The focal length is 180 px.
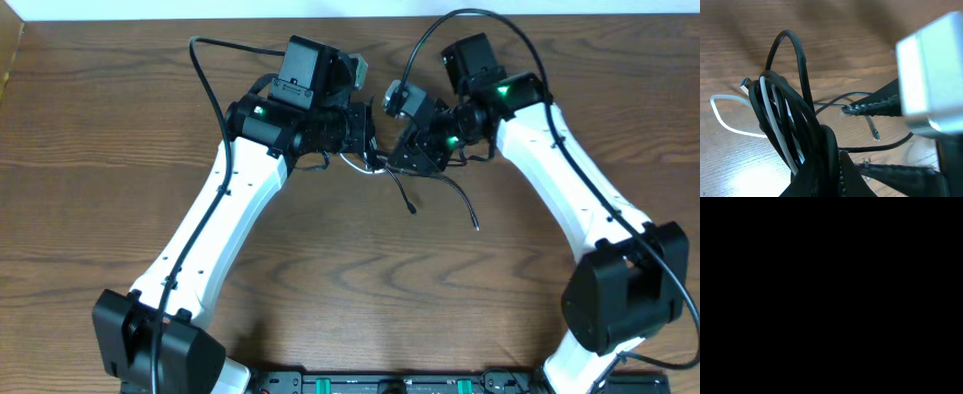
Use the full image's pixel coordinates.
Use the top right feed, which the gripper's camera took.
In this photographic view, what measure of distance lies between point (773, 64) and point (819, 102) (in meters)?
0.103

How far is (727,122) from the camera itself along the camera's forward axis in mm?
261

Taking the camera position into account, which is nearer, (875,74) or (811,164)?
(811,164)

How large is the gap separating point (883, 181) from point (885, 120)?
0.286 metres

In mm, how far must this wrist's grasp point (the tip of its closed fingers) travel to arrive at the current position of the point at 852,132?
270

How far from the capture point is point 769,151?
286 millimetres

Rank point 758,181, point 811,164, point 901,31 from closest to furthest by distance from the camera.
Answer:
point 811,164 → point 758,181 → point 901,31

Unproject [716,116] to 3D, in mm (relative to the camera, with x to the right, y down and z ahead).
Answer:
(-167, 27, 255)

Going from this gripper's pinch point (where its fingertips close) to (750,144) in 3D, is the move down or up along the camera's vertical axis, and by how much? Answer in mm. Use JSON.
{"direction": "down", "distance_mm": 37}

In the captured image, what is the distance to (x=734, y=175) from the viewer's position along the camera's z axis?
0.262 metres

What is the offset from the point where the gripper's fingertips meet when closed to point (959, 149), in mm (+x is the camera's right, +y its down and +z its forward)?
(74, -5, 5)

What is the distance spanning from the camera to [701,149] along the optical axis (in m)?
0.245

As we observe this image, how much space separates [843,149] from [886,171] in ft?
0.733

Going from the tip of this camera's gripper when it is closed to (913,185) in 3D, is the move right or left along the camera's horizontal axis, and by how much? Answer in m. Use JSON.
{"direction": "right", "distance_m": 0.055}

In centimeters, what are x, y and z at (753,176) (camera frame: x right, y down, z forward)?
(-12.2, 12.1, 27.4)

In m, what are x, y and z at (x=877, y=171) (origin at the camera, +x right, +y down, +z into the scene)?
(0.034, 0.054, 0.131)

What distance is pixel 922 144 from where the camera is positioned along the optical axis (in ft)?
1.474

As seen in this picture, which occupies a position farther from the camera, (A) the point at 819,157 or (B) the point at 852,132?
(B) the point at 852,132

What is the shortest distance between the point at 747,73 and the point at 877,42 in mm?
278

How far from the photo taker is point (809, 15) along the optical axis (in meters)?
0.329

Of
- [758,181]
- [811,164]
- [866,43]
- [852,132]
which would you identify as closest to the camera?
[811,164]

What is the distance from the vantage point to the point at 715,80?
0.257m

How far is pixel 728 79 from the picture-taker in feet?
0.867

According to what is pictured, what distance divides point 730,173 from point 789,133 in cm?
21.6

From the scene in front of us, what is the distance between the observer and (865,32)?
0.385m

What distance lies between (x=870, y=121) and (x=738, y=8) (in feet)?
1.035

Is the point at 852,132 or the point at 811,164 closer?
the point at 811,164
